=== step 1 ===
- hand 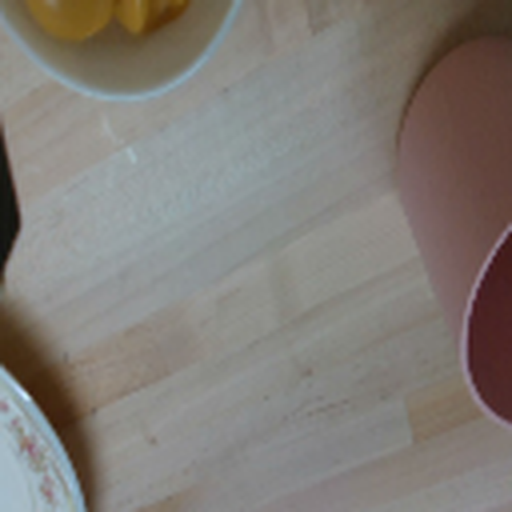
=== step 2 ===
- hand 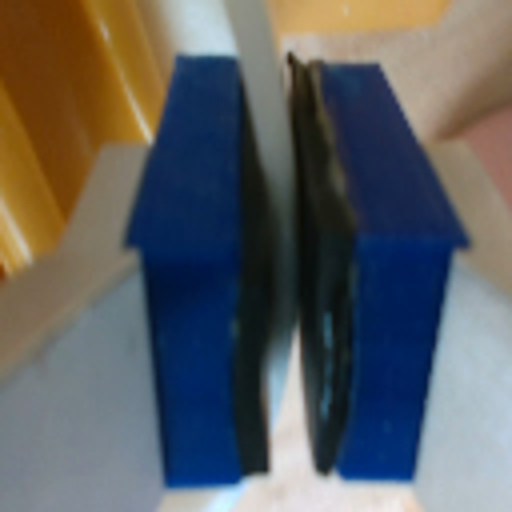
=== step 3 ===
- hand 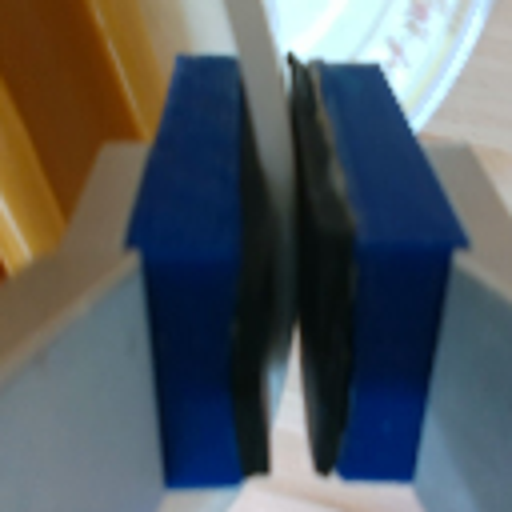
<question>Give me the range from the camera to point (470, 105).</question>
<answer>23.8 centimetres</answer>
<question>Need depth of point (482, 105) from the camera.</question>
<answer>23.8 centimetres</answer>
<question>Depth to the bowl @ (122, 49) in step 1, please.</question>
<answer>19.0 centimetres</answer>
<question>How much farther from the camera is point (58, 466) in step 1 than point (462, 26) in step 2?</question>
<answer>15.7 centimetres</answer>
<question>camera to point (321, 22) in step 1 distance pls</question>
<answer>22.5 centimetres</answer>
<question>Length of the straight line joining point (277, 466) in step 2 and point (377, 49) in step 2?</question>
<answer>13.8 centimetres</answer>
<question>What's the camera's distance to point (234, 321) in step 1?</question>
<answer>28.1 centimetres</answer>
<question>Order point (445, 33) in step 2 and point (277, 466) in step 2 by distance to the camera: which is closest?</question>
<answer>point (445, 33) in step 2</answer>
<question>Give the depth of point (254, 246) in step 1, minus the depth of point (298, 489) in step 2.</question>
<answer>4.0 centimetres</answer>
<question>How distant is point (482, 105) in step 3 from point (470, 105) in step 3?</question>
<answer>0.5 centimetres</answer>
